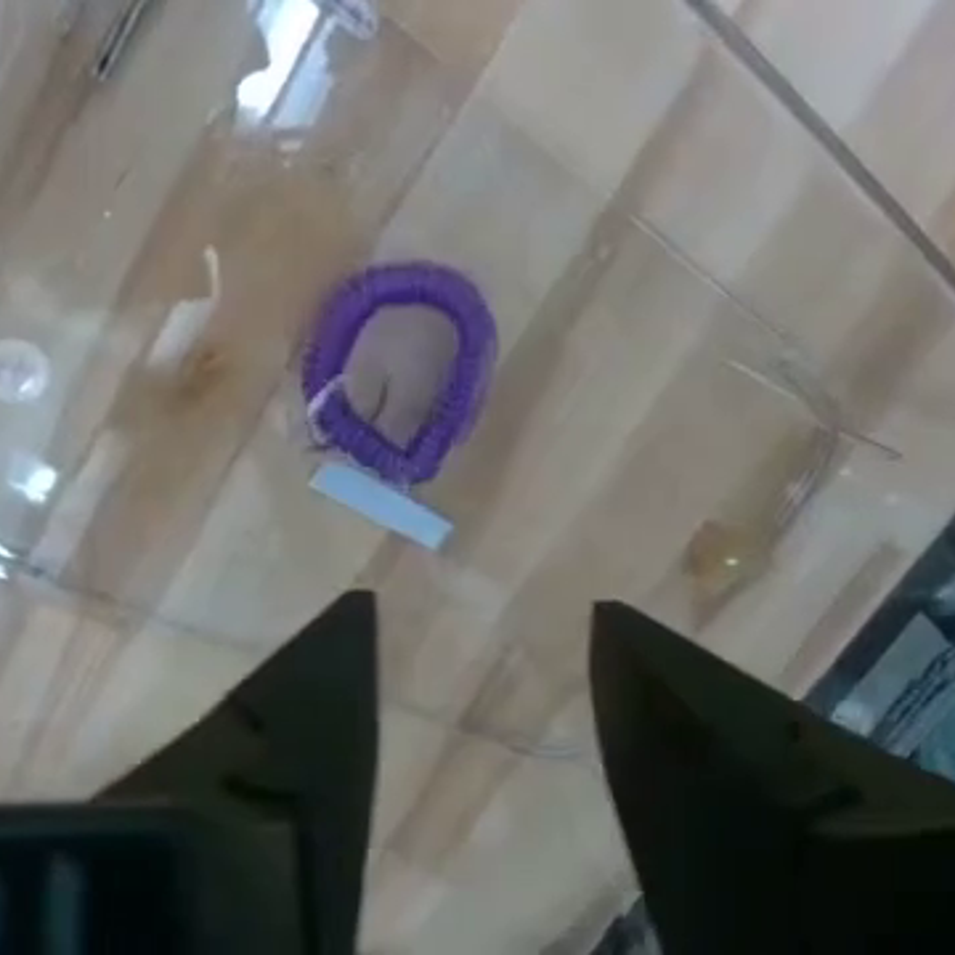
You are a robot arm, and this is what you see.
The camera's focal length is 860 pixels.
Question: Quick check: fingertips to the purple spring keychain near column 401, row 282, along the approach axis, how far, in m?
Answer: 0.104 meters

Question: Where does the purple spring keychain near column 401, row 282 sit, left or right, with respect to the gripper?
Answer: Left

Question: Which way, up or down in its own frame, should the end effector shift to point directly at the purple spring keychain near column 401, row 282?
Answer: Up

